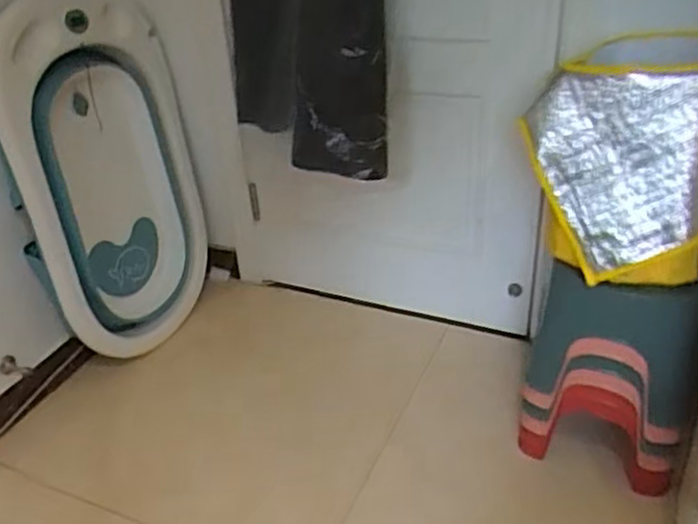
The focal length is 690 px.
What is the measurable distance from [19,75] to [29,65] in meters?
0.025

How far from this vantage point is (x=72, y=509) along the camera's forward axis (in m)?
1.285

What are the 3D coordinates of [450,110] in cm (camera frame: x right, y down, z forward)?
(19.4, -29.2, 133.8)

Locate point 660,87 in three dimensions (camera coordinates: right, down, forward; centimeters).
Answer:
(41.9, -23.6, 95.5)

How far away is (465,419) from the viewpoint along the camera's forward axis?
4.585 ft

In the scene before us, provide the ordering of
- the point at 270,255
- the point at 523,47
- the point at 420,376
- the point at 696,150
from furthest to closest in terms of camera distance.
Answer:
the point at 270,255 → the point at 420,376 → the point at 523,47 → the point at 696,150

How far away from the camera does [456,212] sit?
1479 mm

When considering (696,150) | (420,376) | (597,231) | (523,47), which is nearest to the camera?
(696,150)

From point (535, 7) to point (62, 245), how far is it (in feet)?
3.437

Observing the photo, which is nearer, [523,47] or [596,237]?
[596,237]

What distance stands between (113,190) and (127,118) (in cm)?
15.7

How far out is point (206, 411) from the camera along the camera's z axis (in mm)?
1483

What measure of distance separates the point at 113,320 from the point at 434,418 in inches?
28.88

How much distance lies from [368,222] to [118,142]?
0.570 meters

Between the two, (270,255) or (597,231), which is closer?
(597,231)

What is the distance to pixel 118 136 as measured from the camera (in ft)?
4.688

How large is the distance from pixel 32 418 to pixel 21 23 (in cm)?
79.5

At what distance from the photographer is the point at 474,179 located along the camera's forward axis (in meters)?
1.423

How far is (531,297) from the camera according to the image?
4.939 ft

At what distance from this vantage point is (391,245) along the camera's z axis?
157.8 cm

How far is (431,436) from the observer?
4.538 ft

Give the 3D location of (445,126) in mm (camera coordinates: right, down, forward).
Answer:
(187, -264, 1357)
